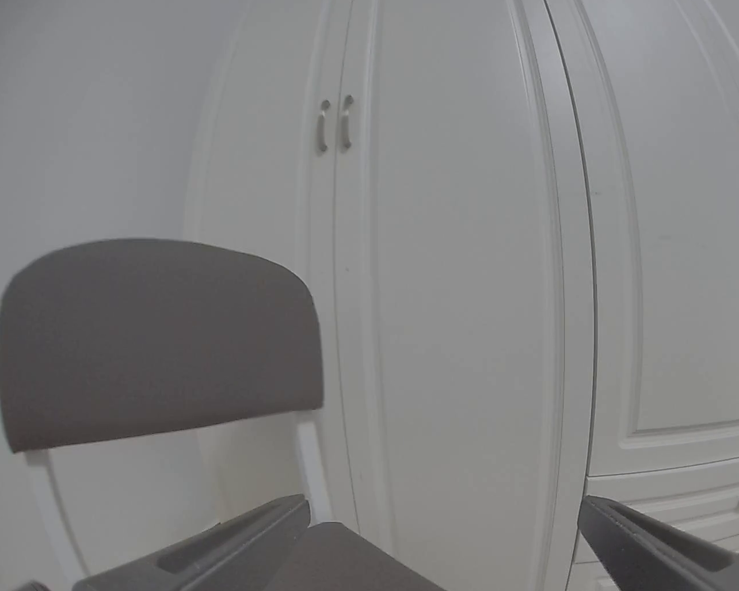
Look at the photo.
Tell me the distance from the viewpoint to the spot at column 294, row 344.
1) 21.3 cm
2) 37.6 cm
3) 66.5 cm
2

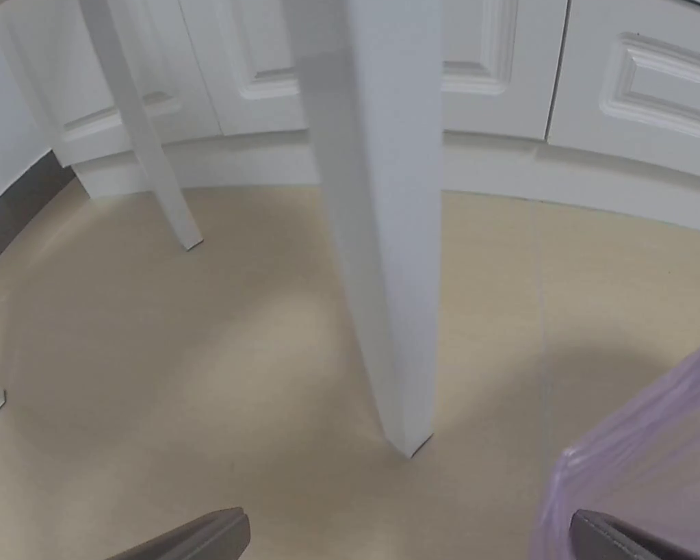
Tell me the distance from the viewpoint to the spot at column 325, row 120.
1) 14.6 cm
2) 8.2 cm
2

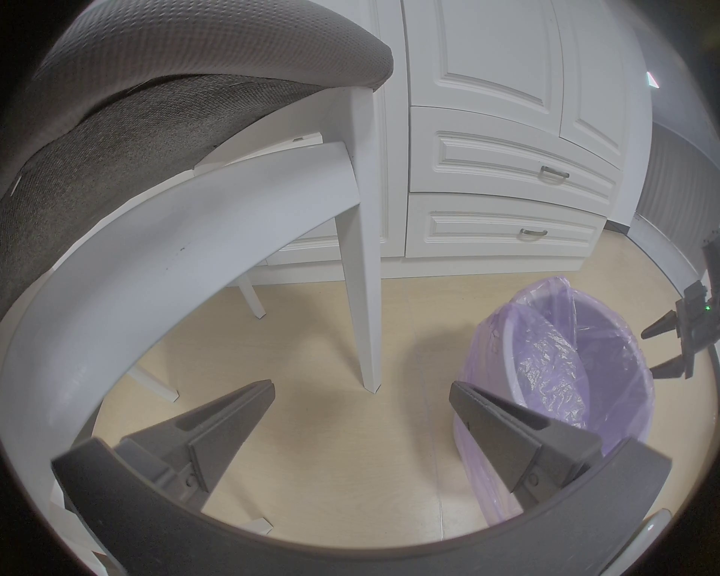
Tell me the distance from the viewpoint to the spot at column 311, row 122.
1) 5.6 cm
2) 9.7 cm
2

